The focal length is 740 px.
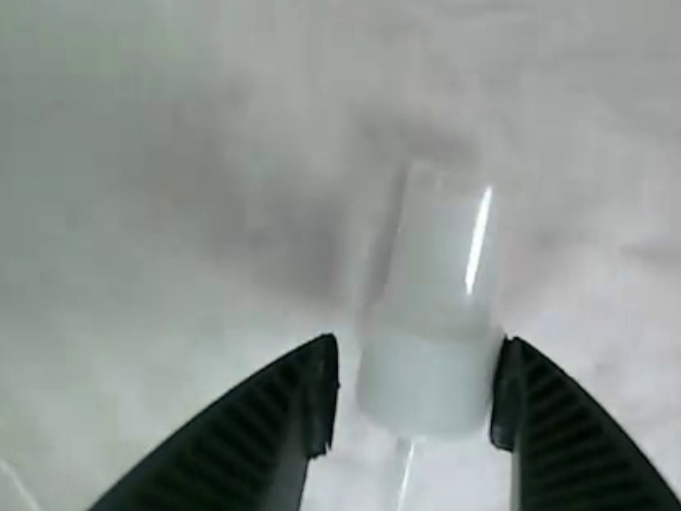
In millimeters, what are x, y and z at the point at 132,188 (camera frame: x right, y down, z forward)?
(-36, -12, 134)

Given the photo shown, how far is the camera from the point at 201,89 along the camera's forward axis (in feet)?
0.422

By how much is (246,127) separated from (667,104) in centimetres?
7.5

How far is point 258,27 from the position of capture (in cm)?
12.6

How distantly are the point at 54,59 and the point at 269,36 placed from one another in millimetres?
36

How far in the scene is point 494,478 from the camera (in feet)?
0.498

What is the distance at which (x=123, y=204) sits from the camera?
13.5 centimetres

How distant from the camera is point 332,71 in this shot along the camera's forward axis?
0.128 metres

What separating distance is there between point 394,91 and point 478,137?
1.7cm

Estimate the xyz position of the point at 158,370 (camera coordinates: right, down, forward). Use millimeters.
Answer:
(-35, 22, 144)

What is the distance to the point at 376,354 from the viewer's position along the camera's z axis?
0.460 ft

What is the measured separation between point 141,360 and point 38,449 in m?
0.029

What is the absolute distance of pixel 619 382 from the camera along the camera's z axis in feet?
0.477

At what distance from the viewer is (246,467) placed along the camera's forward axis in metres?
0.103

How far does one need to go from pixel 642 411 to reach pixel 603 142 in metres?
0.057

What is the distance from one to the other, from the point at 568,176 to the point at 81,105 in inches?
3.38

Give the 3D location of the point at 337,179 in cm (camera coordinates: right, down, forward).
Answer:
(-0.1, -1.4, 13.4)

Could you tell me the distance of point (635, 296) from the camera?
0.140 metres
